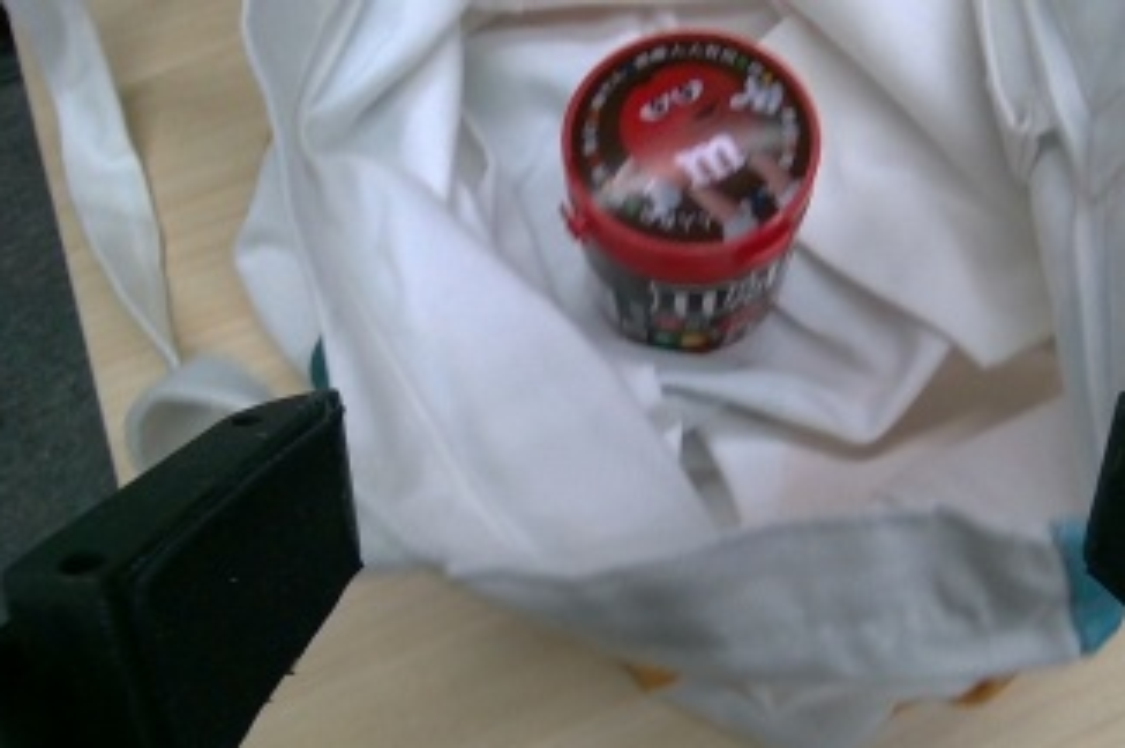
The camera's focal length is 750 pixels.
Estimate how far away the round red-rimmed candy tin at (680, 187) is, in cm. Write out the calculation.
Physical span ≈ 5.8 cm
Opposite edges: (566, 162), (799, 214)
Span in pixels = √((799 - 566)² + (214 - 162)²) = 239 px
Distance from the camera = focal length · physical span / span in pixels = 750 · 5.8 / 239 = 18.2 cm
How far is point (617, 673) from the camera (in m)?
0.227
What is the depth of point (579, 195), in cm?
18.2
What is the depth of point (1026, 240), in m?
0.245
